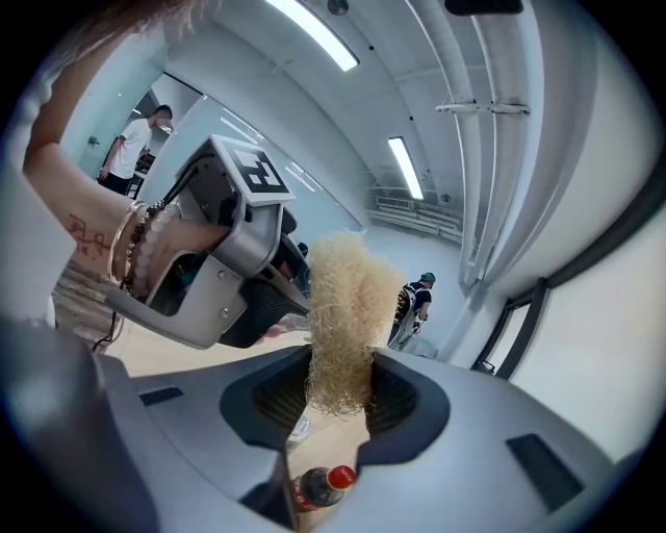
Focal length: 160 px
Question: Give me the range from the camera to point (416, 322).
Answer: Approximately 2.02 m

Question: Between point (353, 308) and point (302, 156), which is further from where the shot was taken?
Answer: Point (302, 156)

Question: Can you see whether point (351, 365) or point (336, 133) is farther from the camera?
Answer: Point (336, 133)

